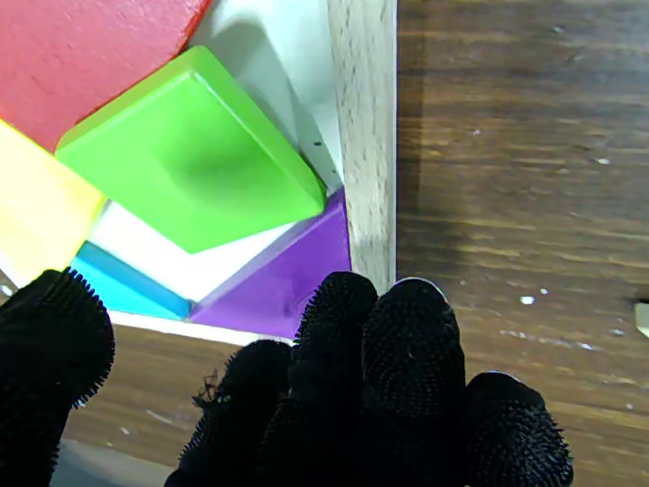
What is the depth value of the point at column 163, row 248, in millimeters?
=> 160
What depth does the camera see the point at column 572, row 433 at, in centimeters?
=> 19.7
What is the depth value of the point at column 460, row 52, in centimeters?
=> 10.1
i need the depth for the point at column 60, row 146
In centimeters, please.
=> 12.6
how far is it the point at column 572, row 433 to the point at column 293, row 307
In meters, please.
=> 0.121
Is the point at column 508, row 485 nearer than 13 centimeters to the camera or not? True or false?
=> true
